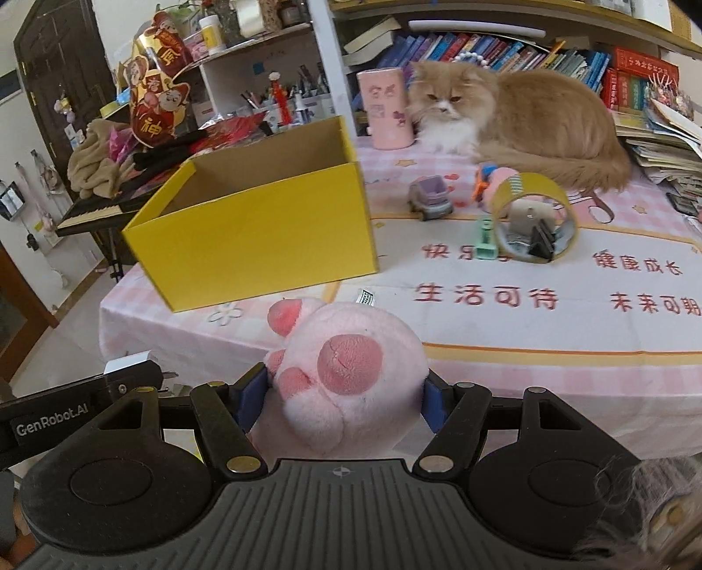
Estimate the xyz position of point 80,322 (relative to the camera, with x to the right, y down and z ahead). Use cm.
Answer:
(-179.1, 21.8, 174.5)

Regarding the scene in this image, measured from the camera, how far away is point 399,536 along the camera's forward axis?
0.039 m

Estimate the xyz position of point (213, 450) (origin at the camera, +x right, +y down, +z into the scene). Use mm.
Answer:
(-27, 34, 60)

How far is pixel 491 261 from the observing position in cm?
30.5

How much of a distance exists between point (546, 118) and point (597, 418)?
43.8 cm

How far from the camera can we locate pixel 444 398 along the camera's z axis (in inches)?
3.76

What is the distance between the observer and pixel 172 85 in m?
0.702

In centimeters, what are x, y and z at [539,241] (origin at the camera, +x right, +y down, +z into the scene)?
(19.8, -5.0, 27.9)

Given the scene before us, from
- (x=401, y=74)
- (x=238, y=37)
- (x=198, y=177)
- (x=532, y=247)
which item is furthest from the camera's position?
(x=238, y=37)

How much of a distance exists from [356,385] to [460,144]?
1.772 feet

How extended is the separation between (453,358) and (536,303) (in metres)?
0.099

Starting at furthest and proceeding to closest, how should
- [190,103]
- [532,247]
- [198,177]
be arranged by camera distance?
[190,103] → [198,177] → [532,247]

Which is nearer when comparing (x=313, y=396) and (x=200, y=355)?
(x=313, y=396)

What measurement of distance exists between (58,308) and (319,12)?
2585 mm

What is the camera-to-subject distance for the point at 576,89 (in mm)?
352

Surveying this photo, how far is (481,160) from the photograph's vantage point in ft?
1.544

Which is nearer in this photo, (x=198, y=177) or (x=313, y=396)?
(x=313, y=396)

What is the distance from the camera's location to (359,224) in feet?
0.945

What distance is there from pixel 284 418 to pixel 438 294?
215mm

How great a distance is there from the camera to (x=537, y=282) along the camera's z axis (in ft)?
0.892

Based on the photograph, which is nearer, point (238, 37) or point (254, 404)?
point (254, 404)

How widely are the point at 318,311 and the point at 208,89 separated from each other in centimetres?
96.4

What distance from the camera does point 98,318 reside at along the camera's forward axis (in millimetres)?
1720
